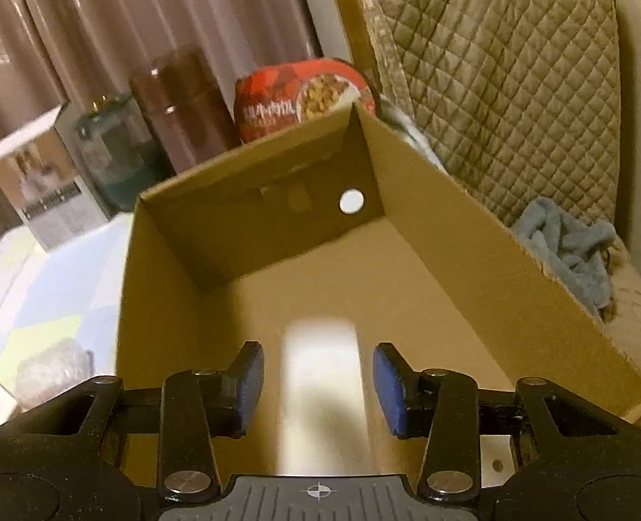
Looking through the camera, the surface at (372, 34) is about 57 cm away.
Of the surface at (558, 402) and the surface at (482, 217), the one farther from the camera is the surface at (482, 217).
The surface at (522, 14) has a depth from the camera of 54 cm.
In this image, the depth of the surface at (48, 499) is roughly 5 cm.
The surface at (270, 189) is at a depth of 40 cm.
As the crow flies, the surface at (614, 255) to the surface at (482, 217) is 66 cm.
